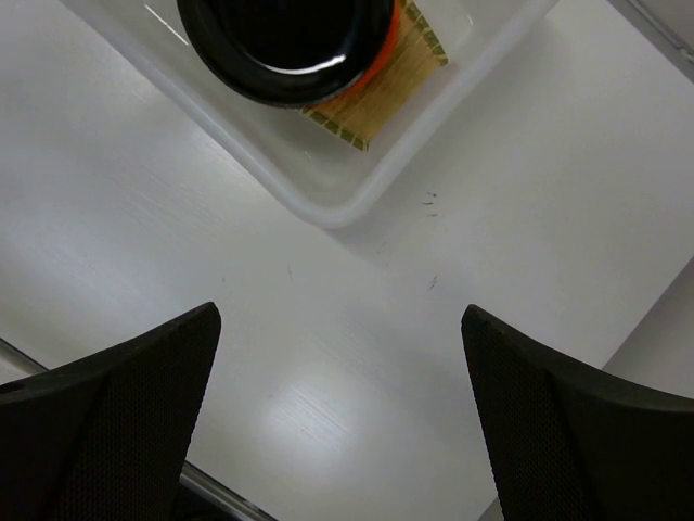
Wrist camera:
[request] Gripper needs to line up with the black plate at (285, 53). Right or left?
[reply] Left
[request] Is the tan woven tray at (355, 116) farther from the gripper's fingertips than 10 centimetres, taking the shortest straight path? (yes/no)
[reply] Yes
